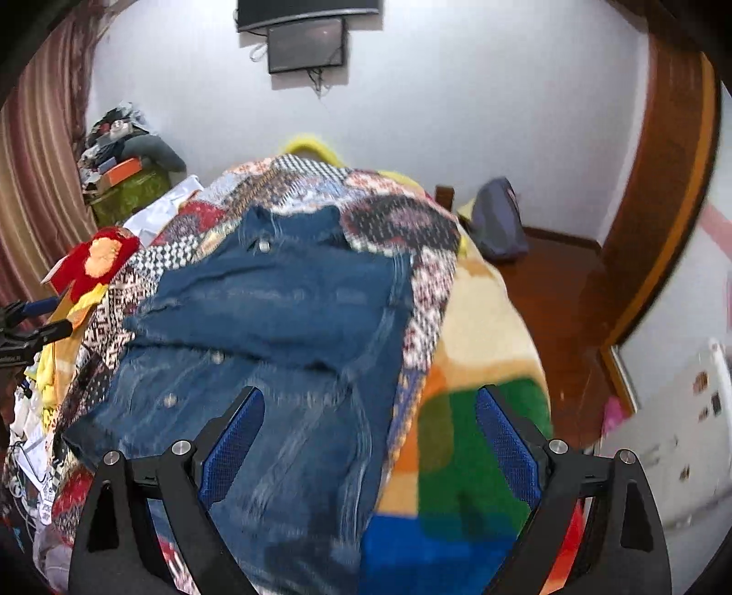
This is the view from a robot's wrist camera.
Q: Estimate the camera's range to the spot at [589, 249].
A: 166.0 cm
Q: whats closer to the camera the spot at [541, 113] or the spot at [273, 428]
A: the spot at [273, 428]
Q: depth check: the spot at [250, 248] beyond the spot at [343, 192]?
A: no
Q: Tell me the distance from the viewpoint to the spot at [487, 317].
A: 37.2 cm
